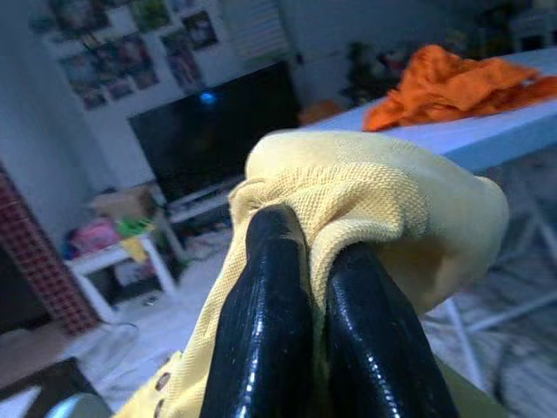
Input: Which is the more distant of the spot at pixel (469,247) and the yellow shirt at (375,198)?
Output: the spot at pixel (469,247)
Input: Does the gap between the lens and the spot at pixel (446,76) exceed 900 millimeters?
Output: no
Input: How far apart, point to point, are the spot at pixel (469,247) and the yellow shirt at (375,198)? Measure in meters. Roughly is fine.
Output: 0.04 meters
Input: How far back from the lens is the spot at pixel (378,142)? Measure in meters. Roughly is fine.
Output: 0.10 meters
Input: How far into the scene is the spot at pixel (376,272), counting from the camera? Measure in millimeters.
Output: 64 millimeters
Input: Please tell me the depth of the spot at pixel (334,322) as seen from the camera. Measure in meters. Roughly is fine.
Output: 0.06 meters
